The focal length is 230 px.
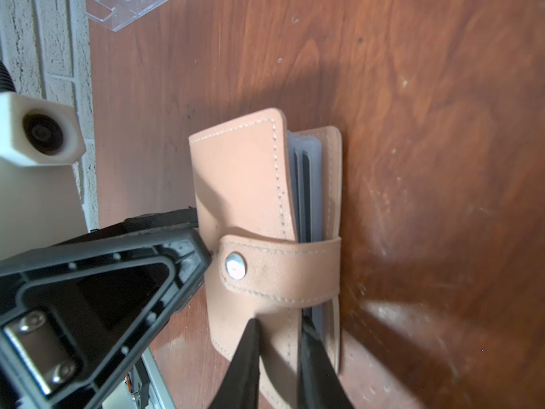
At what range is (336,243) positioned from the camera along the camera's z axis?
0.083 meters

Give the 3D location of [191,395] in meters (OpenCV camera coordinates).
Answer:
(-0.078, 0.172, 0.228)

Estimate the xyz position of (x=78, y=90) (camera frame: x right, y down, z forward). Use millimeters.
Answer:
(-393, -217, 478)

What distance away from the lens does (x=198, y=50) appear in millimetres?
152

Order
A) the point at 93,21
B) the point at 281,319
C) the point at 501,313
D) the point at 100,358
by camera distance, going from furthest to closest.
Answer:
the point at 93,21 > the point at 100,358 > the point at 281,319 > the point at 501,313

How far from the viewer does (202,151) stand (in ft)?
0.345

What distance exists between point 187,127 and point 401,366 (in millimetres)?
180

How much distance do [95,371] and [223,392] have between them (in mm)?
76

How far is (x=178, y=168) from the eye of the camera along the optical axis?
0.196 metres

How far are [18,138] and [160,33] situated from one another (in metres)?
0.138

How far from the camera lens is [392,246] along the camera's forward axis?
0.077 metres

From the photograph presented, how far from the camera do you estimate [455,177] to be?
2.46 inches

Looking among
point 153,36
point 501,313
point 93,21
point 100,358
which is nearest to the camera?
point 501,313

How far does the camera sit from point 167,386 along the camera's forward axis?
27.6 centimetres

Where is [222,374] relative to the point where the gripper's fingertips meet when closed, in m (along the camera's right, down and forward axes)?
(-0.042, 0.070, 0.081)

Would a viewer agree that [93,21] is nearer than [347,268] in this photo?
No

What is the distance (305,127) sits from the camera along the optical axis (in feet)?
0.319

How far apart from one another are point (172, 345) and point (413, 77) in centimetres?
29.2

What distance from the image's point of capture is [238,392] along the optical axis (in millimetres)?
65

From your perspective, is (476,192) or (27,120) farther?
(27,120)

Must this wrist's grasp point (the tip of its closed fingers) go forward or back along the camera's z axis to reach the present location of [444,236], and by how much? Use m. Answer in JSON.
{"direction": "back", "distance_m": 0.030}

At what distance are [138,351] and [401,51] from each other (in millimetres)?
152

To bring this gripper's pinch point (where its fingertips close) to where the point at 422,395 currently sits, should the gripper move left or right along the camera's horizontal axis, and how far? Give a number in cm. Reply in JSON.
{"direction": "right", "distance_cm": 4.6}

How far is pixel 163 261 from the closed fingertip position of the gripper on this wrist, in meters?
0.058

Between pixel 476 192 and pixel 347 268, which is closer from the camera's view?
pixel 476 192

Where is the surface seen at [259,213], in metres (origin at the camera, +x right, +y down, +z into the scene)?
(-0.005, 0.003, 0.085)

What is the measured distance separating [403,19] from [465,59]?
0.071 ft
